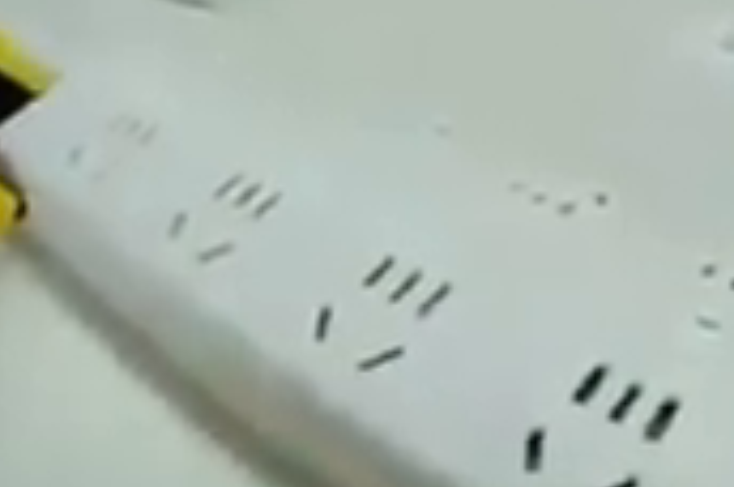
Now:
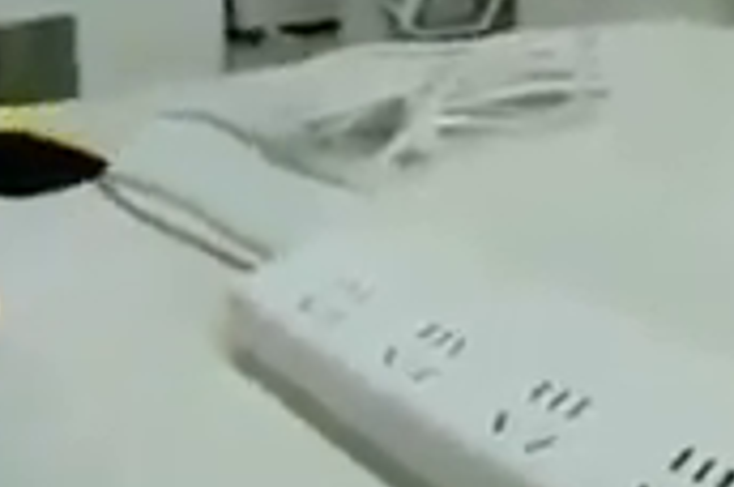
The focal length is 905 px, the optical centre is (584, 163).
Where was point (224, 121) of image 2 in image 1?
out of view
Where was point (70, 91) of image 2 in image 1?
out of view
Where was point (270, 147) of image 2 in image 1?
out of view
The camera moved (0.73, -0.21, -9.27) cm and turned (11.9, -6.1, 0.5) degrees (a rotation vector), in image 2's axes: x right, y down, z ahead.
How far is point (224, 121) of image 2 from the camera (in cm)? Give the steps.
In image 1: out of view, so can't triangulate
Depth ≈ 56.4 cm
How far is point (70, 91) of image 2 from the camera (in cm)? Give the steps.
In image 1: out of view, so can't triangulate
Depth ≈ 185.0 cm
